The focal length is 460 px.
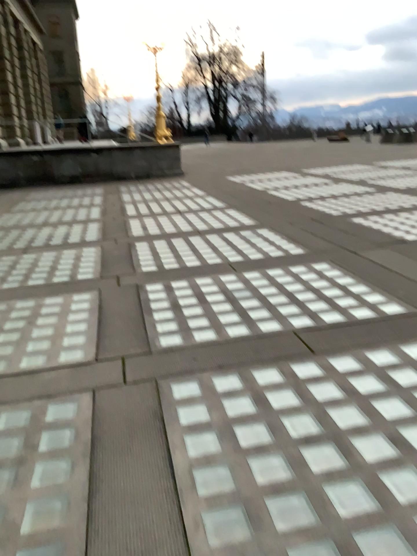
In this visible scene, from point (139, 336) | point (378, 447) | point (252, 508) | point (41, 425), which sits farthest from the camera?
point (139, 336)

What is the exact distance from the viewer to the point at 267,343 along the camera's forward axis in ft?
11.1

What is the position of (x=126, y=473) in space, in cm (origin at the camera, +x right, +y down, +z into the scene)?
(-38, 95, 219)

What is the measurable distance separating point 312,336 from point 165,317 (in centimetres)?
134

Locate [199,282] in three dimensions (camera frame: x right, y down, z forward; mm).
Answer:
(-77, 104, 4594)

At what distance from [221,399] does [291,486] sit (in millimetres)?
816

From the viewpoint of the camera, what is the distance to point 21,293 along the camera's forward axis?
4.62 meters

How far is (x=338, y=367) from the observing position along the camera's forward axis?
121 inches

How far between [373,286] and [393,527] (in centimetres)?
313

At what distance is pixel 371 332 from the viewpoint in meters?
3.59

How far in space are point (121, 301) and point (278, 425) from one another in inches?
92.2

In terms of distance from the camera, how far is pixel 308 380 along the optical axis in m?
2.91

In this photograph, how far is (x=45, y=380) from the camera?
3.01 metres

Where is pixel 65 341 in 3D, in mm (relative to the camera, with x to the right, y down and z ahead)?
(-1163, 564, 3787)

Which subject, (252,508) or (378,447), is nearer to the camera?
(252,508)

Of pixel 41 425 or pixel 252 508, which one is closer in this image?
pixel 252 508

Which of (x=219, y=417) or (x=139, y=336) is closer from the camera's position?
(x=219, y=417)

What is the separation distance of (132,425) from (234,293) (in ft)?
6.57

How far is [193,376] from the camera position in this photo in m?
3.05

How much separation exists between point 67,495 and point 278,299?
2607 mm

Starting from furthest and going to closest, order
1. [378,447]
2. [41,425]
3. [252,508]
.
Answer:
1. [41,425]
2. [378,447]
3. [252,508]

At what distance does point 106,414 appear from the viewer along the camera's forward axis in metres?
2.68

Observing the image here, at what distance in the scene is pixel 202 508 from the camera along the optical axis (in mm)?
1965
